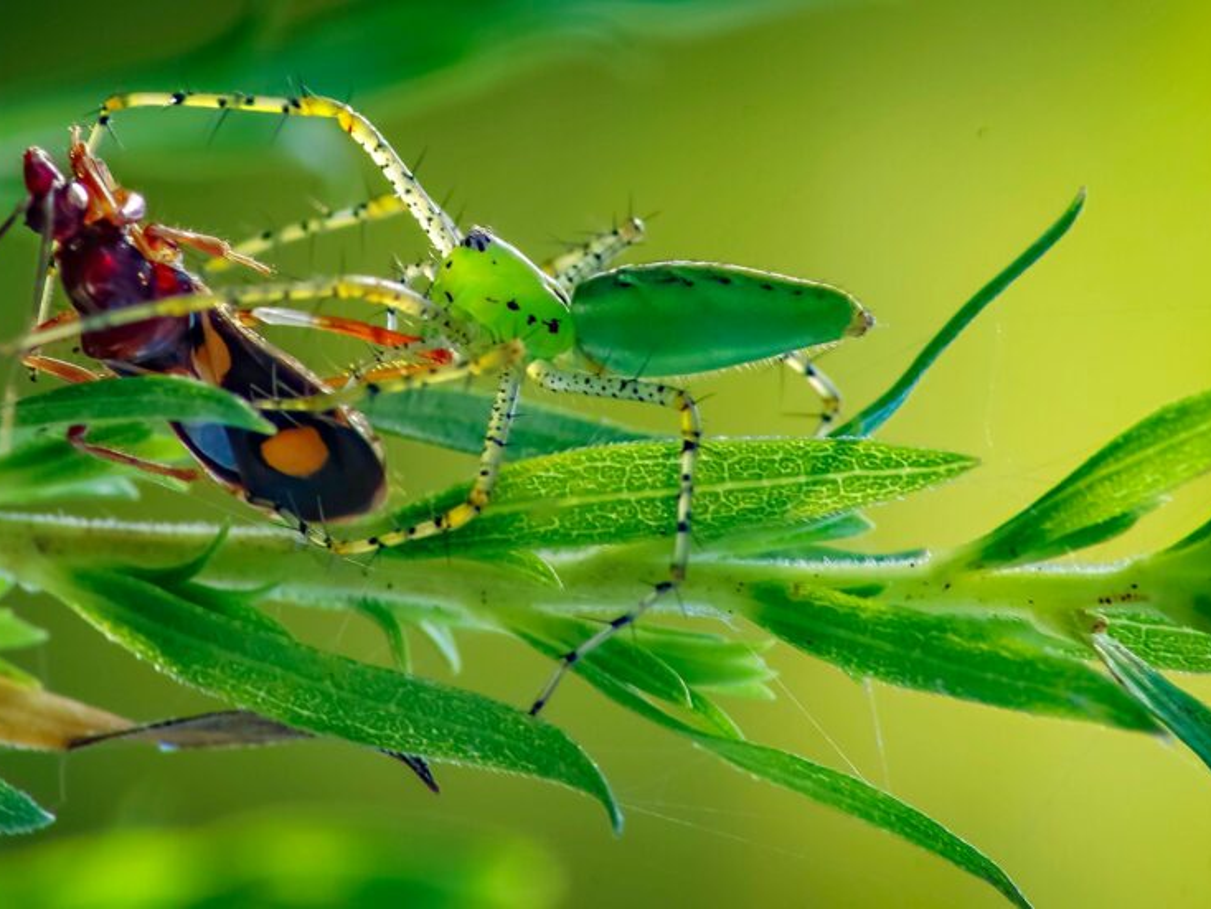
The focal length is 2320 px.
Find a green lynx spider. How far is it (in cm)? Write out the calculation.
Position in the image: (537, 329)
Edges: (91, 146), (834, 403)
Size in pixels = sqrt((834 - 91)^2 + (403 - 146)^2) = 786 px
Real size ≈ 2.9 cm
Distance from the camera = focal length * real size / size in pixels = 2320 * 2.9 / 786 = 8.6 cm
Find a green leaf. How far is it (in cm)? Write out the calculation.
Position in the image: (650, 490)
Edges: (391, 520), (969, 461)
Size in pixels = sqrt((969 - 391)^2 + (520 - 461)^2) = 581 px
Real size ≈ 1.7 cm
Distance from the camera = focal length * real size / size in pixels = 2320 * 1.7 / 581 = 6.8 cm
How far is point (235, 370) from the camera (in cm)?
7.8
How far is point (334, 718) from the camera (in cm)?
6.6
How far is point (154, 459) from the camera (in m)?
0.076
